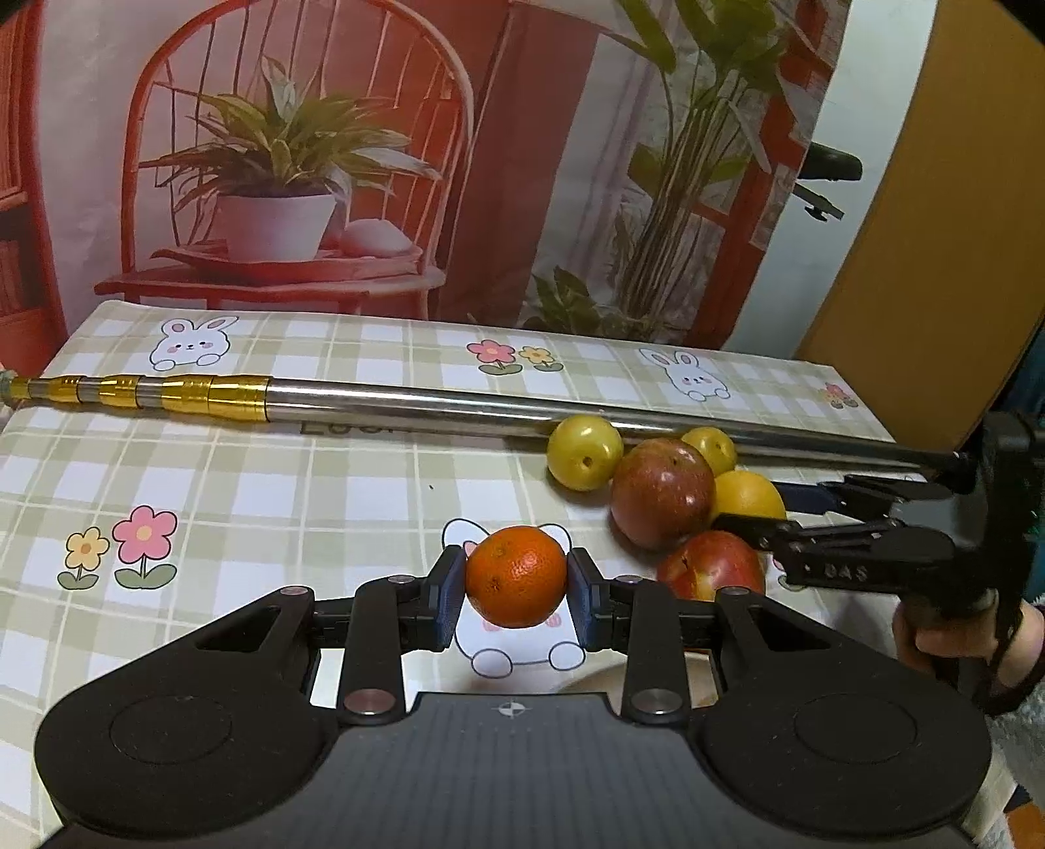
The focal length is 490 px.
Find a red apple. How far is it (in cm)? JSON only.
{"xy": [661, 496], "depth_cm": 26.0}
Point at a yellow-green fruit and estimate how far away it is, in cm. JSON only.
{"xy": [586, 446], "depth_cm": 29.0}
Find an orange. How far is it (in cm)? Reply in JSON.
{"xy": [516, 570], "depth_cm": 14.1}
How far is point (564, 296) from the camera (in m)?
0.665
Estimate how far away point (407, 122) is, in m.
0.443
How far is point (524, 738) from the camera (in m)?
0.054
